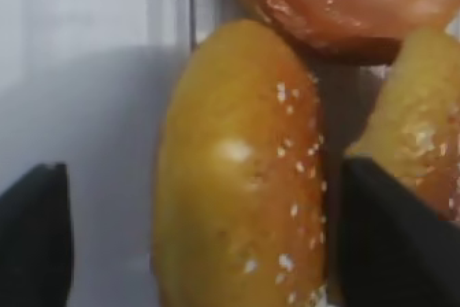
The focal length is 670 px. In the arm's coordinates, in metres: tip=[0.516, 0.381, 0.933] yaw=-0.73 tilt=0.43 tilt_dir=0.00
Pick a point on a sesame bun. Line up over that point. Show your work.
Sesame bun: pixel (240, 192)
Going straight down, the gripper lands at: (170, 204)
Error right in the picture ≈ 0.014 m
Error up in the picture ≈ 0.002 m
Picture right, in the arm's axes = (cos(yaw), sin(yaw)) = (cos(-0.73), sin(-0.73)) = (0.745, -0.667)
Picture up, in the arm's axes = (-sin(yaw), cos(yaw)) = (0.667, 0.745)
Move = error right · picture right + error up · picture up = 0.014 · (0.745, -0.667) + 0.002 · (0.667, 0.745) = (0.012, -0.008) m
Goal = tip + move = (0.516, 0.381) + (0.012, -0.008) = (0.528, 0.373) m
Length of the move = √(0.012² + (-0.008)²) = 0.014 m
Lined up to begin with (within 0.02 m)? 0.014 < 0.02, so yes
